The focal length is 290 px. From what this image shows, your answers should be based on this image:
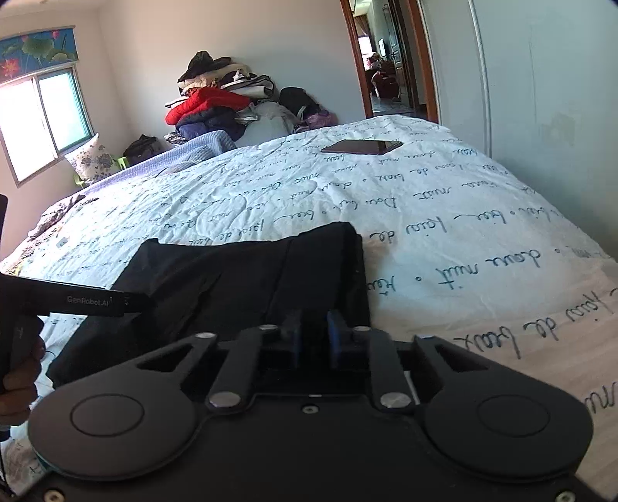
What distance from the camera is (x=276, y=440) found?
0.04 m

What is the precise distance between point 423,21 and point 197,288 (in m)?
1.69

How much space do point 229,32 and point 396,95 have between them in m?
2.76

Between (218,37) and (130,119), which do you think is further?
(130,119)

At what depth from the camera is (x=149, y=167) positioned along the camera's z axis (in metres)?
1.35

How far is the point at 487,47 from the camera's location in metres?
0.58

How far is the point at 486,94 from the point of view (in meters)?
0.70

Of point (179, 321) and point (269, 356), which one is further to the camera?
point (179, 321)

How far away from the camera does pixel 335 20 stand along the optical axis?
1956 mm

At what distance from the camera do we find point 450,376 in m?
0.06

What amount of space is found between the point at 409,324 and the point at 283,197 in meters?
0.27

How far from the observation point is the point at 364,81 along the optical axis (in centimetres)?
229.1

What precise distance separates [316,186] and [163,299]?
261 millimetres

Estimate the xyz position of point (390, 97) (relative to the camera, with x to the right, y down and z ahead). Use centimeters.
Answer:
(121.3, -234.4, 387.4)

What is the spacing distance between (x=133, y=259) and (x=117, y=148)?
3.10m

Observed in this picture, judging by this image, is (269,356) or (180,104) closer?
(269,356)

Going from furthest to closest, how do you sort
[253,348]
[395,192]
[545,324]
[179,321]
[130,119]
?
1. [130,119]
2. [395,192]
3. [179,321]
4. [545,324]
5. [253,348]

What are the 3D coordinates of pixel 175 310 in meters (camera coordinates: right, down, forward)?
(-0.104, 0.046, 0.199)

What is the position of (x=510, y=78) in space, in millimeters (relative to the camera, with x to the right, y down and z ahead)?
(532, -460, 526)

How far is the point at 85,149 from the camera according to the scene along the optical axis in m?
1.92

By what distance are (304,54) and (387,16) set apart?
7.758ft

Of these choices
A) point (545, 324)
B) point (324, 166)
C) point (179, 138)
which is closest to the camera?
point (545, 324)

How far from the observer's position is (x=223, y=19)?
77.73 inches
